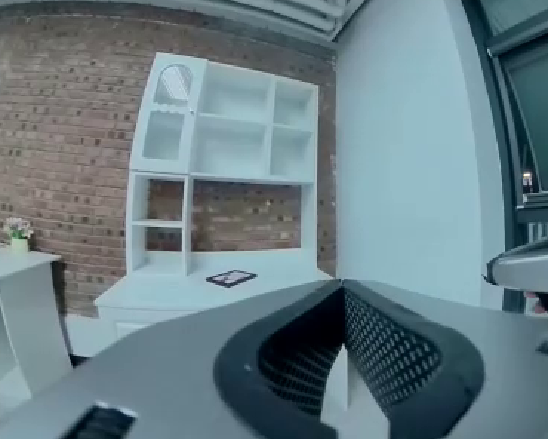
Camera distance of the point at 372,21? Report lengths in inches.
43

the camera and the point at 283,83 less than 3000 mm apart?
yes

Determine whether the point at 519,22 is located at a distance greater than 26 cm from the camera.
yes

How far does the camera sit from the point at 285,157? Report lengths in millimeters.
1478

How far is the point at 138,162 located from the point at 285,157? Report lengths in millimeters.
861

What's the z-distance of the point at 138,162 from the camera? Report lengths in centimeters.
108

